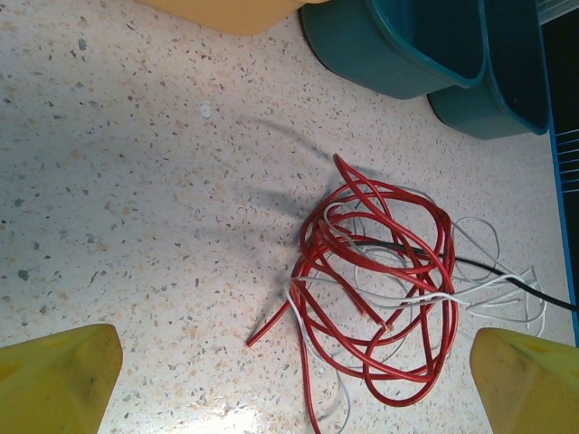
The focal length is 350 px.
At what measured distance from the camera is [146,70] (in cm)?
17.8

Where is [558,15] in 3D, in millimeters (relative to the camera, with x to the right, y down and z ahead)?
(518, -386, 673)

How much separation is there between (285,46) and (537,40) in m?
0.343

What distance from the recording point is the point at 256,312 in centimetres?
20.1

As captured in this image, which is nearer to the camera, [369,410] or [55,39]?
[55,39]

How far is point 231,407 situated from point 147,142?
5.64 inches

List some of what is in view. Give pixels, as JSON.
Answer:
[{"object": "black cable", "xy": [511, 281]}]

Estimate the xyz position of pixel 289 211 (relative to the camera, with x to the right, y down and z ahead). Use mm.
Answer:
(0, -3, 225)

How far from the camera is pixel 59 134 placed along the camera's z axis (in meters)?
0.151

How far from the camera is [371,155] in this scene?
0.286 metres

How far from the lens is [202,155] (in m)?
0.192

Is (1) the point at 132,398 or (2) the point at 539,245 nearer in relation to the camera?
(1) the point at 132,398

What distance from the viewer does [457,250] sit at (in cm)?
35.5

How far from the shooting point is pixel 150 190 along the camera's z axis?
172 millimetres

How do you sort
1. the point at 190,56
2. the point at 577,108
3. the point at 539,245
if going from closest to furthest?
the point at 190,56
the point at 539,245
the point at 577,108

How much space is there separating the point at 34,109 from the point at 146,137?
0.150 feet

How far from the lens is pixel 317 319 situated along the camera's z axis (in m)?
0.229

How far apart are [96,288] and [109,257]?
0.015 metres
